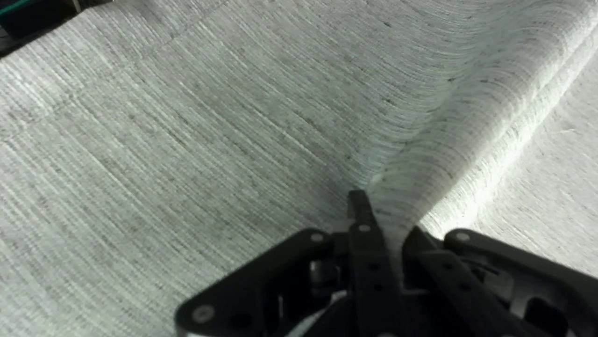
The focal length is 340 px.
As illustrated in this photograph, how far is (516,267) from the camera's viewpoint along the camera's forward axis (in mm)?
104

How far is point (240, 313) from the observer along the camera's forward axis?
8.8 centimetres

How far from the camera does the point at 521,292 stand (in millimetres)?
103

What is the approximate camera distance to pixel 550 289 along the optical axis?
9.7cm

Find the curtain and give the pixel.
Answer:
(187, 141)

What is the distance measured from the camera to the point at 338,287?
0.124 meters
